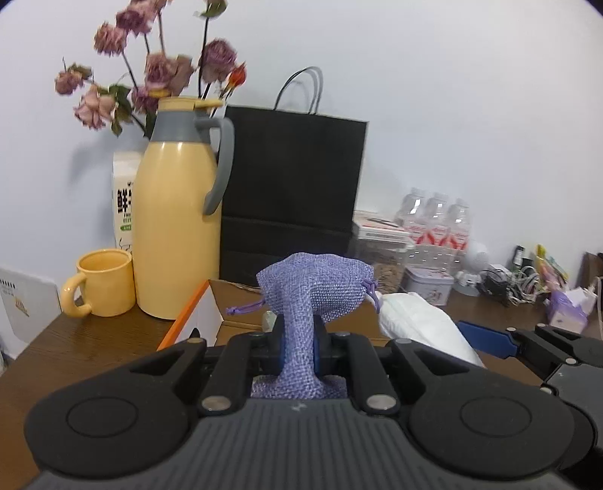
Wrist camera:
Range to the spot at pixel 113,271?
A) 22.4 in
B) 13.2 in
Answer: B
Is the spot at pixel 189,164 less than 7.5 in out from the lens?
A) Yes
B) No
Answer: B
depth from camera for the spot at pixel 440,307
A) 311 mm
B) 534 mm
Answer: B
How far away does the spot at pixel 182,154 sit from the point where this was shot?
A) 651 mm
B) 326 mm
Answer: B
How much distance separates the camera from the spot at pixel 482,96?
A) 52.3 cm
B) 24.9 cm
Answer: A
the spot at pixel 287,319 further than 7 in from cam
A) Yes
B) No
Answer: B
